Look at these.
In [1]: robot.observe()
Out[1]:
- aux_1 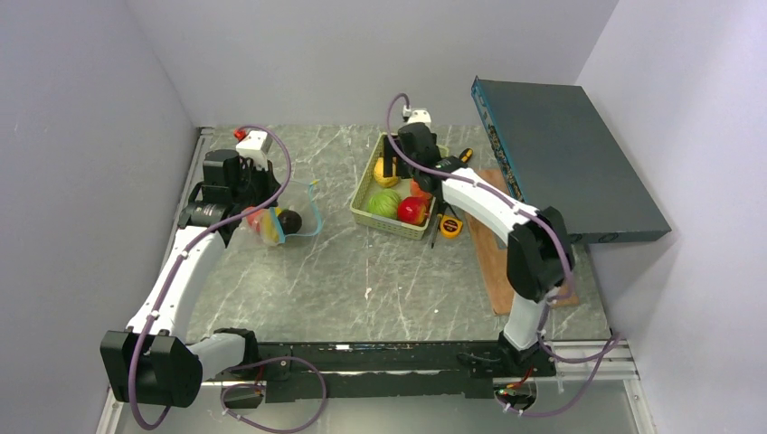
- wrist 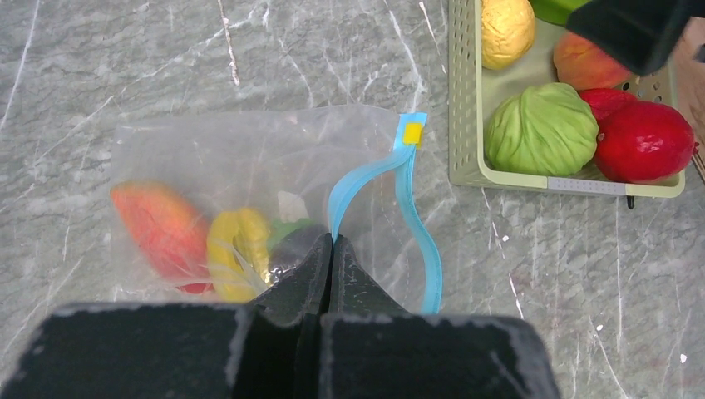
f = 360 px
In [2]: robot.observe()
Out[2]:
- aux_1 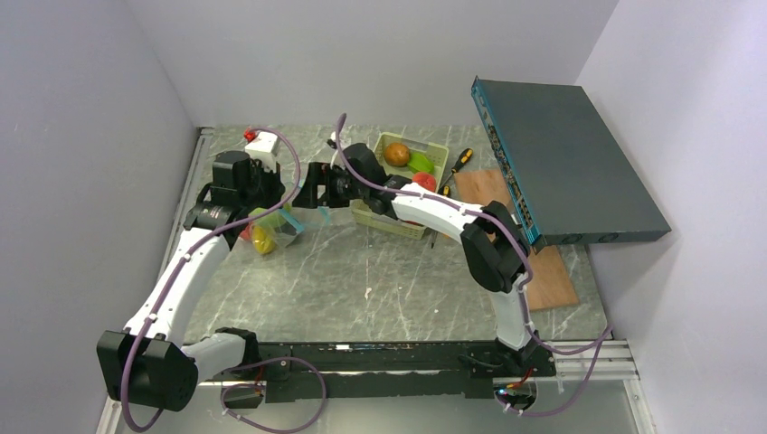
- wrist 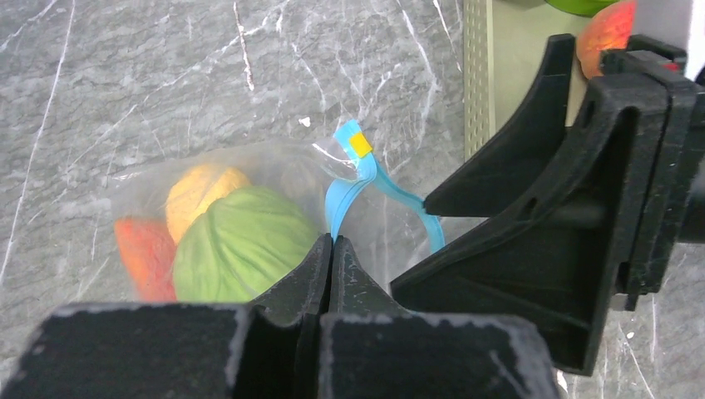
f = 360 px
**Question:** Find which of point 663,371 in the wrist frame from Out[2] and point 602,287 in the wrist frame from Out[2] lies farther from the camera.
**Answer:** That's point 663,371 in the wrist frame from Out[2].

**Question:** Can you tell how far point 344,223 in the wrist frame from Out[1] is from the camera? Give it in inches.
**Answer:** Roughly 14.2 inches.

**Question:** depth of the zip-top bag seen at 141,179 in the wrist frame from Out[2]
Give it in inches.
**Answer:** About 13.9 inches.

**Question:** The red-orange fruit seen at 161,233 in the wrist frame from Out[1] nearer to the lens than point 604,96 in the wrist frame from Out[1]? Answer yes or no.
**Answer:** yes

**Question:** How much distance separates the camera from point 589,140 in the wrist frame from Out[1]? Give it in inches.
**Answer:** I'd say 12.4 inches.

